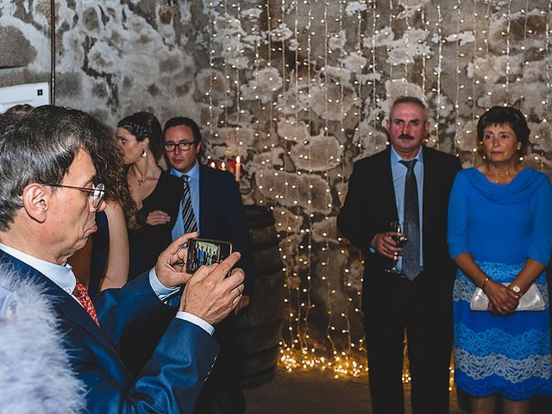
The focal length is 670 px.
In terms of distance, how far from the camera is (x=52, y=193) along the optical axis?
1.43 metres

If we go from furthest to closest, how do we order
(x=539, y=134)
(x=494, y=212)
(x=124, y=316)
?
(x=539, y=134), (x=494, y=212), (x=124, y=316)

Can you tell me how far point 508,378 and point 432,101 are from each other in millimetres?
1817

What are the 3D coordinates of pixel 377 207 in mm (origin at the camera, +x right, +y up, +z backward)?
(534, -2, -3525)

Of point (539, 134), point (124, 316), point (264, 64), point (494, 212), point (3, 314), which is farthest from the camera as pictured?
point (264, 64)

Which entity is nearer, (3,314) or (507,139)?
(3,314)

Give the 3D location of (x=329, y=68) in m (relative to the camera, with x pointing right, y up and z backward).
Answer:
(0.36, 0.94, -4.54)

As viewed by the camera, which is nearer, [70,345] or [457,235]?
[70,345]

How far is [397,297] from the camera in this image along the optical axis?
3.43 metres

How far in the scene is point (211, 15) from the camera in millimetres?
4844

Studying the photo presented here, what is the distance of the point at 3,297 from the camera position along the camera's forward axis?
1300 mm

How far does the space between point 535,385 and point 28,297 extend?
8.84 feet

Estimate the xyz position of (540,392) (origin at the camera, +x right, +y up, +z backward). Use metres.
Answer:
(1.28, -0.90, -3.25)

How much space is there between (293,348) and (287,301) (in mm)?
337

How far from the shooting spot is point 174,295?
1.95 m

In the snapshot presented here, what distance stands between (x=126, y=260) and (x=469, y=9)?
2726 millimetres

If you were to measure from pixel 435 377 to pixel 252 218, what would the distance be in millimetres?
1398

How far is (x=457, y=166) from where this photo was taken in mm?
3523

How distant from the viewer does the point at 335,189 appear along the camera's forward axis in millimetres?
4586

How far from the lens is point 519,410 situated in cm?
324

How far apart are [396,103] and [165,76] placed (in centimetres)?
184

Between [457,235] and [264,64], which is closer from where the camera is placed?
[457,235]

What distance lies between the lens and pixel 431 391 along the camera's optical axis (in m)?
3.41
